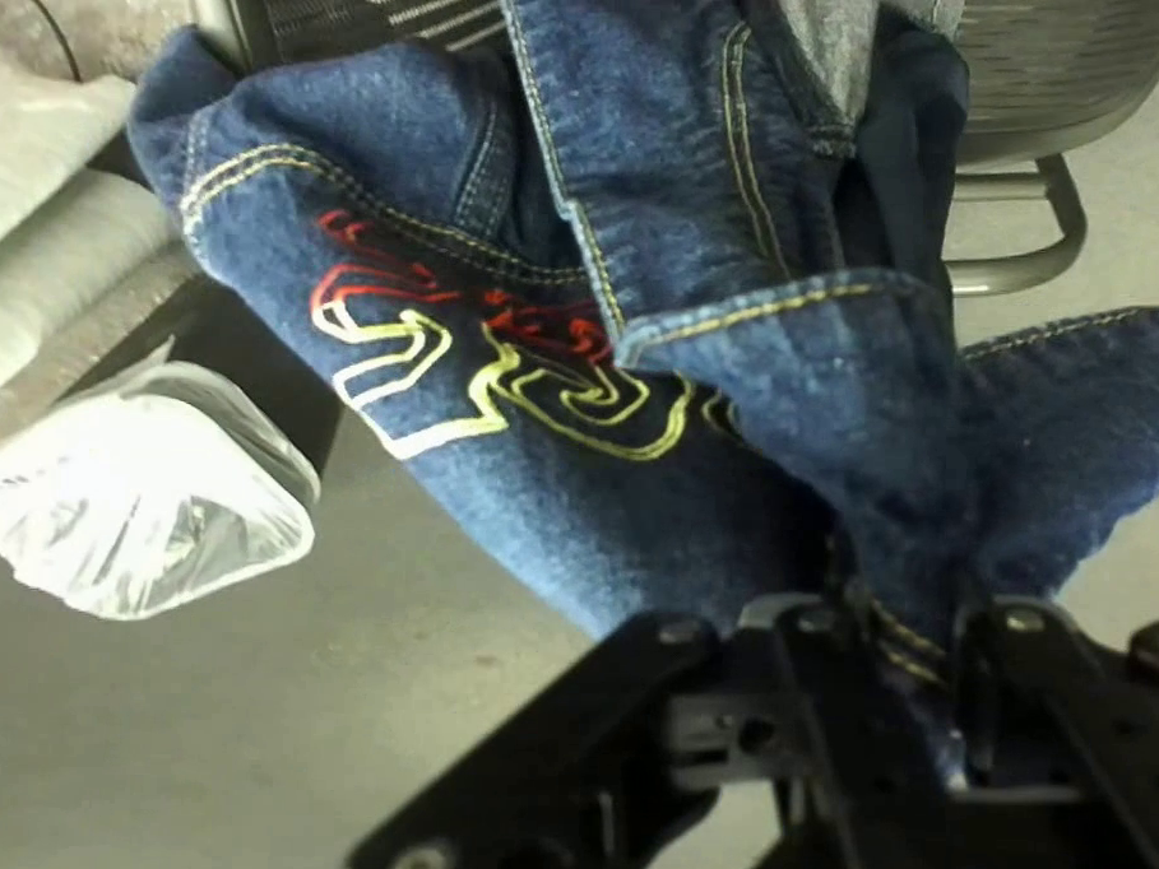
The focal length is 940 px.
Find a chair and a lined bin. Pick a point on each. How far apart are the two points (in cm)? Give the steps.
Chair: at (1071, 77), depth: about 85.7 cm
Lined bin: at (142, 484), depth: about 106.5 cm
Offset across the image: about 104.6 cm
Depth offset = 106.5 - 85.7 = 20.8 cm
Total distance = sqrt(offset across the image^2 + depth offset^2) = sqrt(104.6^2 + 20.8^2) = 106.6 cm
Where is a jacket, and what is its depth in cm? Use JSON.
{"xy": [701, 167], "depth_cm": 16.6}
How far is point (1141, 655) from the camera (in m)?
0.119
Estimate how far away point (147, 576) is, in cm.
113.9
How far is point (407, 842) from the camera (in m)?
0.087
